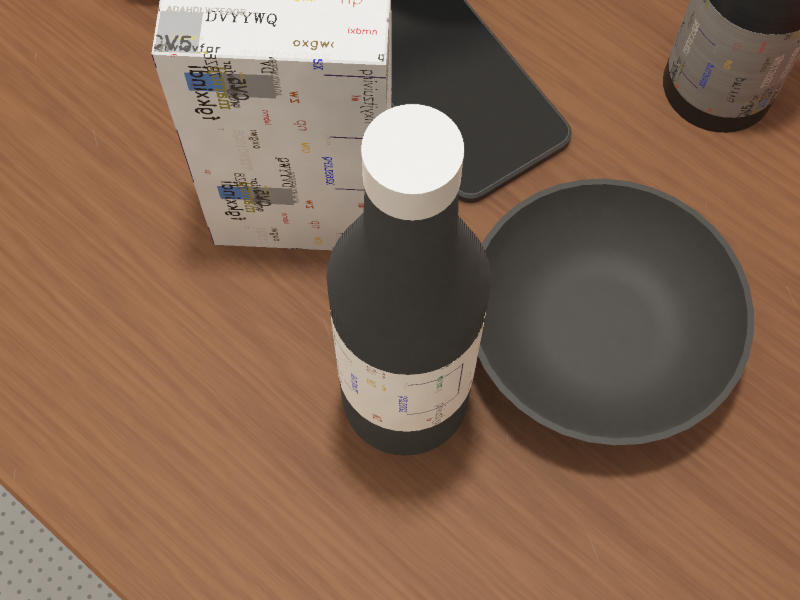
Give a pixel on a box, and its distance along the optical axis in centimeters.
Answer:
(275, 111), 46.8 centimeters

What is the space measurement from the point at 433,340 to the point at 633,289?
0.623 feet

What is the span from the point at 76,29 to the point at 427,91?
0.635 feet

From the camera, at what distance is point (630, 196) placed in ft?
1.859

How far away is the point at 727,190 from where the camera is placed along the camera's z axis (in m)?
0.601

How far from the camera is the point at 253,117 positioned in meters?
0.473

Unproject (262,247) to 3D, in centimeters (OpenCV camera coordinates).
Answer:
(-6.8, -2.6, 58.7)

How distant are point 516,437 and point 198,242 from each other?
0.604 feet

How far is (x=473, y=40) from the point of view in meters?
0.625

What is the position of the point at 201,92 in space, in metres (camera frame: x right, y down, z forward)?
(-0.077, -0.080, 0.458)

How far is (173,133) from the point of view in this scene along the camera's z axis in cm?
61.2

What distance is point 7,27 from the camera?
63.7cm

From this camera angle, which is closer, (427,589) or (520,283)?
(427,589)

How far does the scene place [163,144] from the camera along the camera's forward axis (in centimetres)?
61.0

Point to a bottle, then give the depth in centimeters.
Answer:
[408,287], 39.4 centimeters

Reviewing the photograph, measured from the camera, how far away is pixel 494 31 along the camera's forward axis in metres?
0.638

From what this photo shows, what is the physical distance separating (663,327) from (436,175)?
25.9cm

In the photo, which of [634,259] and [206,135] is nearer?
[206,135]

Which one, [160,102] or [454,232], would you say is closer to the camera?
[454,232]
